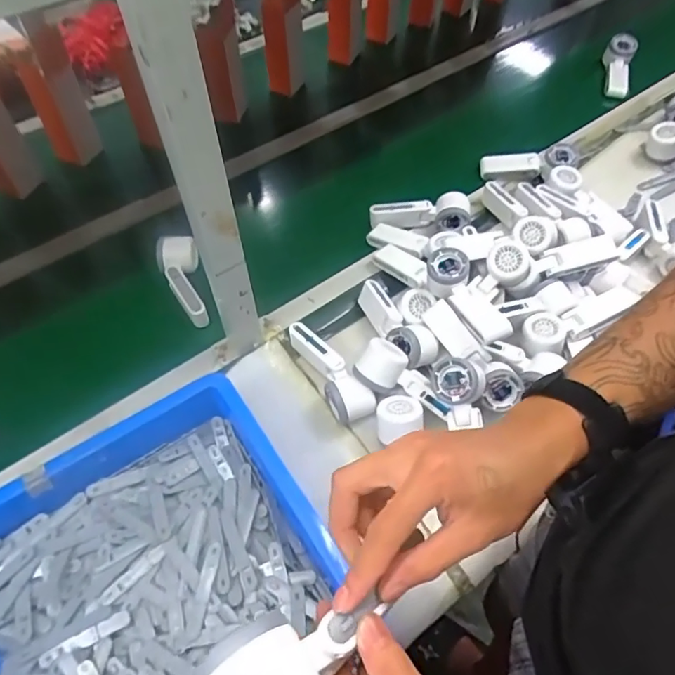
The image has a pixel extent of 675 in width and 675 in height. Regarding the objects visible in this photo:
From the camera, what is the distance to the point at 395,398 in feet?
2.256

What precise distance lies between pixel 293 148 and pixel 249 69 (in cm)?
44.5

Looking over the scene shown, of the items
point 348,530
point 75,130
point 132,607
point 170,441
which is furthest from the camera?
point 75,130

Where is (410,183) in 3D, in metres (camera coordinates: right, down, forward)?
(0.175, -0.369, 1.275)

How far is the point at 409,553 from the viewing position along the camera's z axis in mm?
329

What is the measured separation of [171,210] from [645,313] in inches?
31.36

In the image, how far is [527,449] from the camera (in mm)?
340

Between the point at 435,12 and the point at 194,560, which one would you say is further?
the point at 435,12

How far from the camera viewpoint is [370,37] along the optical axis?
1314 mm

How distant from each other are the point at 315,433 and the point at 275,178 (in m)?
0.570

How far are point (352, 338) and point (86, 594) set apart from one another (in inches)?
17.90

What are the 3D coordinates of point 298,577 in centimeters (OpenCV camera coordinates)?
(-4.1, 25.3, 58.0)

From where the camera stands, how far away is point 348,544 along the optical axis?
338mm

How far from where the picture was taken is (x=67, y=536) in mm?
612

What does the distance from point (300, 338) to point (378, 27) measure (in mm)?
988

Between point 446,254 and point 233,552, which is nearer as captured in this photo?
point 233,552

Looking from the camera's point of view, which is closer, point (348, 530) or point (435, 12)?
point (348, 530)

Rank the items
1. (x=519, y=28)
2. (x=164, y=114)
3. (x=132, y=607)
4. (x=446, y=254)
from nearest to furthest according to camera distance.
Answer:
(x=164, y=114), (x=132, y=607), (x=446, y=254), (x=519, y=28)

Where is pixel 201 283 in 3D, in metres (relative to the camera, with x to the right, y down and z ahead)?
(-0.218, -0.087, 0.859)

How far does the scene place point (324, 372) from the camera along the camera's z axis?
2.455 feet

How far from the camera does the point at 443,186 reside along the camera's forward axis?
134.0cm

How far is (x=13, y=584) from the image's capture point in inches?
23.16

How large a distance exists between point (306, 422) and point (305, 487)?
84 mm
